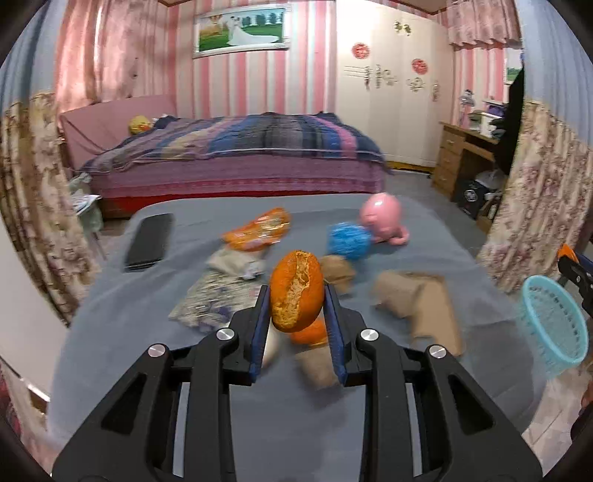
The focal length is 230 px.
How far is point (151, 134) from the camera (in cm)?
175.4
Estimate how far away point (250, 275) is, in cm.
30.0
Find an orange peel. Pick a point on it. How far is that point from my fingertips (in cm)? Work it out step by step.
Where the fingertips would meet: at (295, 295), depth: about 13.1 cm
Orange peel: at (297, 293), depth: about 10.5 cm
Ahead = object depth - fingertip depth = 10.5 - 13.1 = -2.6 cm
Right of the fingertips: about 0.1 cm
Down from the fingertips: about -0.8 cm
Straight-line distance = sqrt(ahead^2 + right^2 + down^2) = sqrt((-2.6)^2 + 0.1^2 + (-0.8)^2) = 2.7 cm
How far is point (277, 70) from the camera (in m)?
2.440
